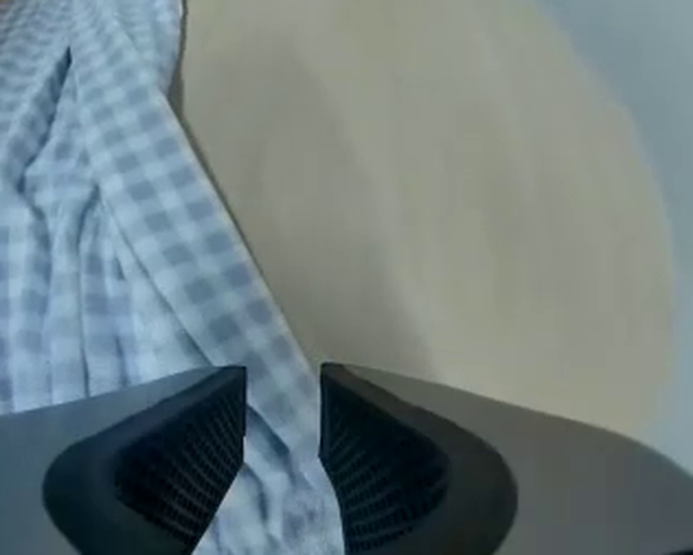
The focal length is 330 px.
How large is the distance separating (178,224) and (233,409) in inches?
4.06

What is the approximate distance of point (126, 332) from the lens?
0.454ft

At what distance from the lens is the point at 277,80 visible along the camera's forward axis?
214 millimetres

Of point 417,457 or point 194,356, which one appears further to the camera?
point 194,356

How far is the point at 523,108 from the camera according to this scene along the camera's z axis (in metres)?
0.284

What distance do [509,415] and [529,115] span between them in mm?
306

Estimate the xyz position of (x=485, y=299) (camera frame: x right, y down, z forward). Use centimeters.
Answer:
(8.5, 1.5, 20.5)

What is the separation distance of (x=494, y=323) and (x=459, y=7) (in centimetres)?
39.2

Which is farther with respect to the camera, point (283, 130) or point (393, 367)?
point (283, 130)

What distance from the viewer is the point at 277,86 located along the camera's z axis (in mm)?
212

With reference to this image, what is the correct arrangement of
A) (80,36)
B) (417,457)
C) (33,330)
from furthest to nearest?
1. (80,36)
2. (33,330)
3. (417,457)

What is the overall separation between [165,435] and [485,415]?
76 mm

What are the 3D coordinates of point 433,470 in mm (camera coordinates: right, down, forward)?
(20, 42, 72)

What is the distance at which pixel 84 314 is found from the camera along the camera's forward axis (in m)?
0.133

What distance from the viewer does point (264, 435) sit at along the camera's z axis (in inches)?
5.83

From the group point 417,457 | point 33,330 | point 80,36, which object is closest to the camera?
point 417,457

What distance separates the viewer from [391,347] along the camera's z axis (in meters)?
0.180

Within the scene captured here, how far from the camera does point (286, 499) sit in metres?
0.143

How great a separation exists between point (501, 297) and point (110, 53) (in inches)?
13.10

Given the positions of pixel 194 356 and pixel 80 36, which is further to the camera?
pixel 80 36

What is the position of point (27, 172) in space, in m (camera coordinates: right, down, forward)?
(-0.193, -0.055, 0.138)

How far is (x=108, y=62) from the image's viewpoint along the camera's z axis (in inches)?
6.87

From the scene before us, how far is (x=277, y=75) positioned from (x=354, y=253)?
0.150 metres
